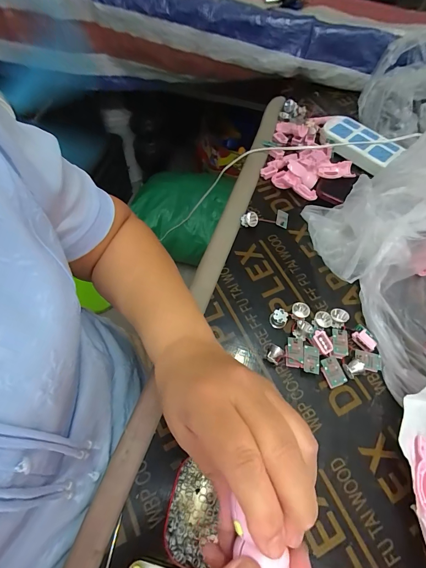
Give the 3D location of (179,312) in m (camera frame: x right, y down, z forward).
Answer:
(-0.031, 0.026, 0.288)

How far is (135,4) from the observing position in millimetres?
643

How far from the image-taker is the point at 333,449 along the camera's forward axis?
35.5 centimetres

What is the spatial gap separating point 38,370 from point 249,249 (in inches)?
13.28

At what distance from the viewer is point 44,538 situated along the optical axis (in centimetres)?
28.6

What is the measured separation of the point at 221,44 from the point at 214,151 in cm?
51.8

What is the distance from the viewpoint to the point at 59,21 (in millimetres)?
700

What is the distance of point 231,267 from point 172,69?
0.563 metres

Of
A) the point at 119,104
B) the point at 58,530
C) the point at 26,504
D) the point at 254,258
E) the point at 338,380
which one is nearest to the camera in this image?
the point at 26,504

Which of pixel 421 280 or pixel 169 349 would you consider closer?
pixel 169 349

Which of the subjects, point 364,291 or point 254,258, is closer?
point 364,291

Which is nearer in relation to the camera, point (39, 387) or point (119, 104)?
point (39, 387)

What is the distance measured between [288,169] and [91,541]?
56.3 centimetres

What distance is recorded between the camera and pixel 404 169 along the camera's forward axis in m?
0.420

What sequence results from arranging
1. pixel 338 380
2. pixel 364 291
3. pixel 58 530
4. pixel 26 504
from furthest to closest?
pixel 364 291
pixel 338 380
pixel 58 530
pixel 26 504

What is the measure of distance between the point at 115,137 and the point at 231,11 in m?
0.741

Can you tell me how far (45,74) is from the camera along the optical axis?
790 mm

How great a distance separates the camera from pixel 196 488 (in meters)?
0.328

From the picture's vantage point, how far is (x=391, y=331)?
1.376 feet

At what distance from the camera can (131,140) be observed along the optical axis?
124.2 centimetres

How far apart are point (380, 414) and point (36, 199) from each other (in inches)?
16.49

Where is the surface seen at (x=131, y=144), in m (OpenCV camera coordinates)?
(-0.326, -0.560, 1.253)

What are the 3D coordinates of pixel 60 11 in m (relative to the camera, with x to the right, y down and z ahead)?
(-0.334, -0.598, 0.686)
